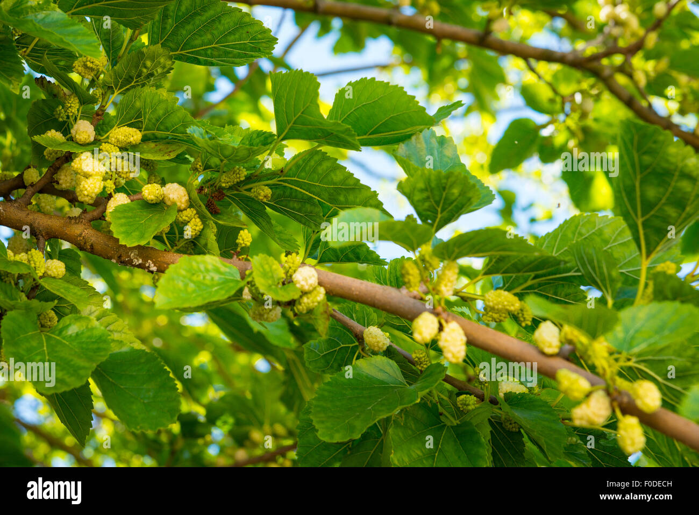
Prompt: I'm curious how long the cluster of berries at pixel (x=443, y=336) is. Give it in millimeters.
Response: 30

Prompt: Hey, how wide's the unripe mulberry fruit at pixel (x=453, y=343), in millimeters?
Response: 13

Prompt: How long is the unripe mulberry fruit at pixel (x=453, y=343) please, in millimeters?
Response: 20

